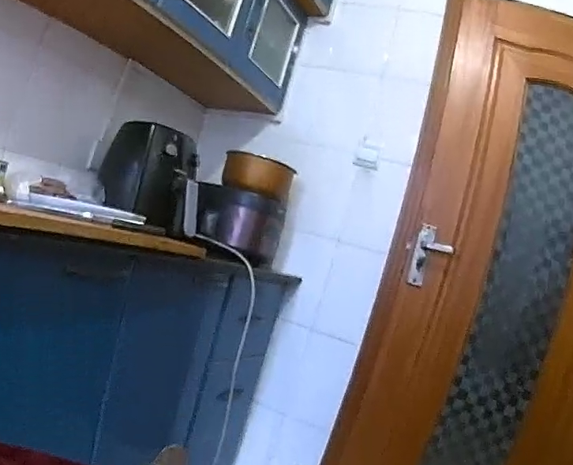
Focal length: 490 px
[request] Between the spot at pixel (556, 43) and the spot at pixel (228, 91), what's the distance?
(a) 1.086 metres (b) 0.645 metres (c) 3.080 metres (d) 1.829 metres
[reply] (a) 1.086 metres
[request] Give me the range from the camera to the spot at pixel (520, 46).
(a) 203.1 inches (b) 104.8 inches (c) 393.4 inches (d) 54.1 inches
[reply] (d) 54.1 inches
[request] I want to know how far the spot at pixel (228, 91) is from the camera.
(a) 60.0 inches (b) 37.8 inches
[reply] (a) 60.0 inches
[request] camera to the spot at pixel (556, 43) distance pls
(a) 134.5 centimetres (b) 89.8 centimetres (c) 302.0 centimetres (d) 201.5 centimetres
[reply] (a) 134.5 centimetres
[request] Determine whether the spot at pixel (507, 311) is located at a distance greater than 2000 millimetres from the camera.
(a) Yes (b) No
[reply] (b) No
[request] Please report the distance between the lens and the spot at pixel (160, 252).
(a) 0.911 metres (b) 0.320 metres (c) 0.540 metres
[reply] (a) 0.911 metres
